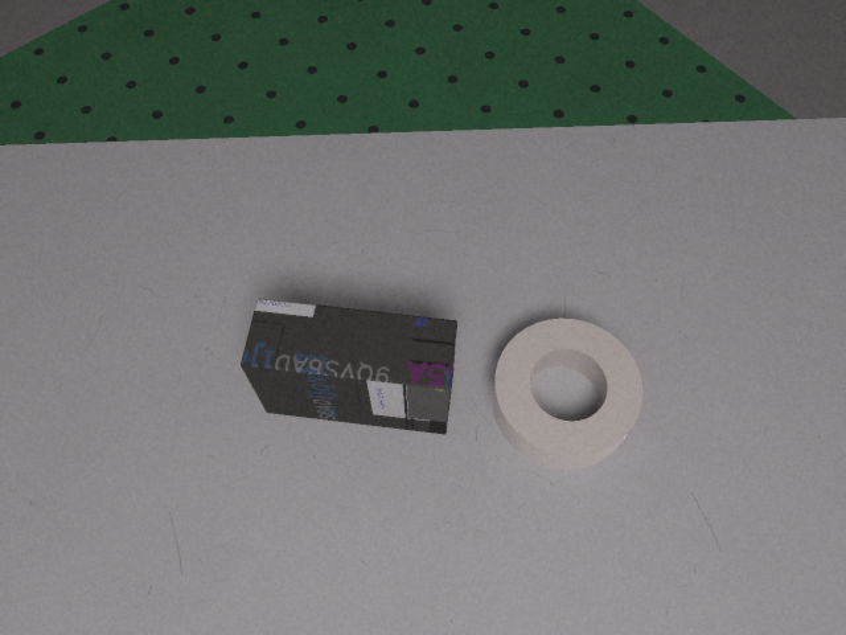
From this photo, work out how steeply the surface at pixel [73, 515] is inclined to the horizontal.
about 0 degrees
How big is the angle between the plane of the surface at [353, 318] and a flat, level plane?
about 0 degrees
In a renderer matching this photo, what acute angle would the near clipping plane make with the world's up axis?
about 63 degrees
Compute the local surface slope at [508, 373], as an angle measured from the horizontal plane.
about 0 degrees
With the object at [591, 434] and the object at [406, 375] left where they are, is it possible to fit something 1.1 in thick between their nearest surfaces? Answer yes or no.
no
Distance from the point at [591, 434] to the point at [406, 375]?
about 3.2 in
